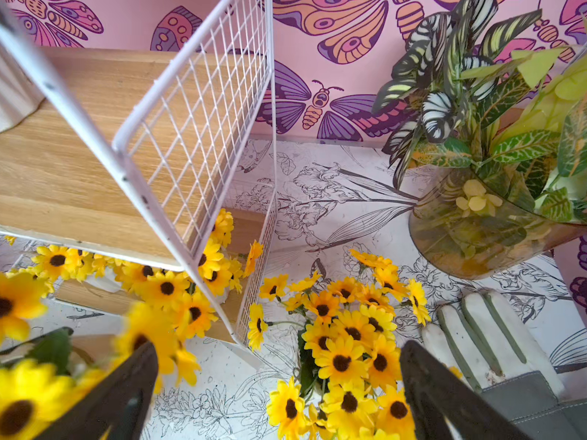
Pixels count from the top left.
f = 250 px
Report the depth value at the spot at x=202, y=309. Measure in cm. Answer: 19.2 centimetres
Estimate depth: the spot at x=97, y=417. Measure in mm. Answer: 64 millimetres
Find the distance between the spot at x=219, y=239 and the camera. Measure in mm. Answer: 257 millimetres
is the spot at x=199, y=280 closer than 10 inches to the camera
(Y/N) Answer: Y
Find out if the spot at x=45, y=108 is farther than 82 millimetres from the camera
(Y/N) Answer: Y
